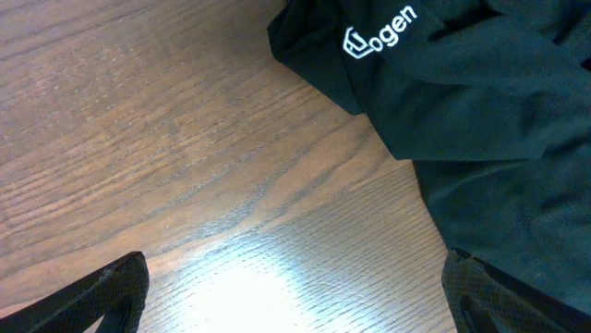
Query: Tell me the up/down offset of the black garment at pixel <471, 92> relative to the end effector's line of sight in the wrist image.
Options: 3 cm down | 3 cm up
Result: 3 cm up
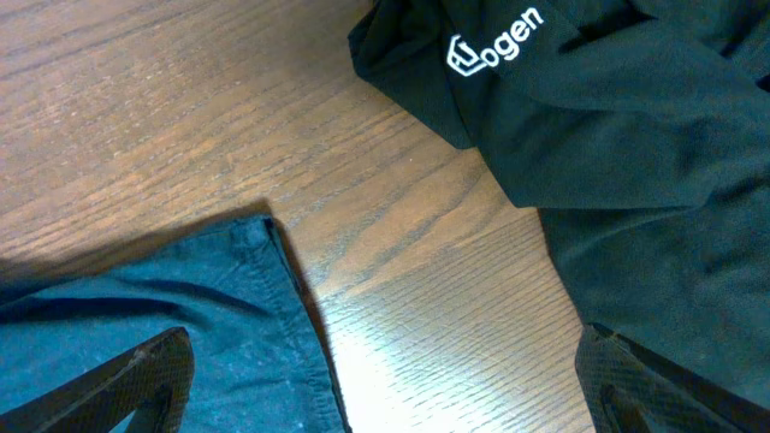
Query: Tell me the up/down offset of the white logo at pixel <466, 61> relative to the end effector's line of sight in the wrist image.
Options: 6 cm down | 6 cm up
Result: 6 cm up
